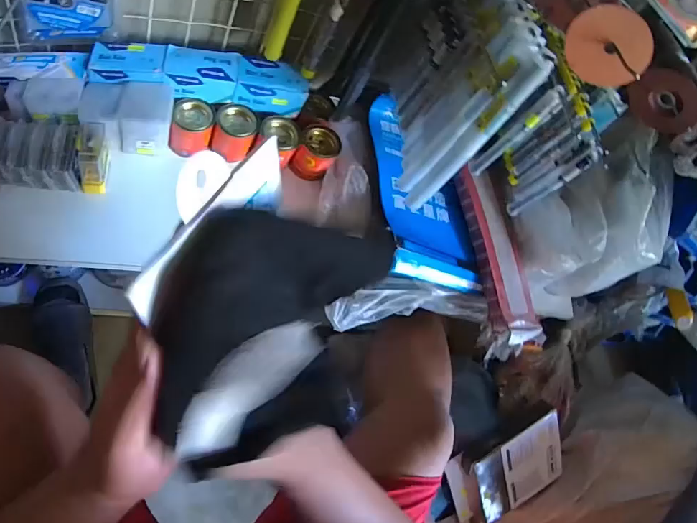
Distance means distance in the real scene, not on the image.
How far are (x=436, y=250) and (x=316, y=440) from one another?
37.2 centimetres

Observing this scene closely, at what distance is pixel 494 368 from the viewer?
820 mm

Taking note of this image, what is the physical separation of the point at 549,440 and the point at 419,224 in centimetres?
45.4

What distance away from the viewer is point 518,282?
2.159 ft

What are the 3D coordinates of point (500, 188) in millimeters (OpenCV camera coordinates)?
(257, -125, 701)

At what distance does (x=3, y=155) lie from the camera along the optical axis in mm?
405

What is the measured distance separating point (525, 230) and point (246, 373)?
1.933 feet

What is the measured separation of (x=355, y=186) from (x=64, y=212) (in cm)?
39.0

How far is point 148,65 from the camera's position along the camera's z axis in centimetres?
47.2

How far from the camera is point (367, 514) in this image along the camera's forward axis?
312 millimetres

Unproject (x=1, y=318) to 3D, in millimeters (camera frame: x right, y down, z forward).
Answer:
(-598, 82, 594)

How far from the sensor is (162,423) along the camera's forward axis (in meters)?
0.197

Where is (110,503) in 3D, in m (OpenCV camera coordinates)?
(-0.135, 0.143, 0.204)

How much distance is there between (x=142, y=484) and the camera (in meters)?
0.207

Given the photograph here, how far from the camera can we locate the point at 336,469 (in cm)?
30.8

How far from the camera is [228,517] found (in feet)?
2.430
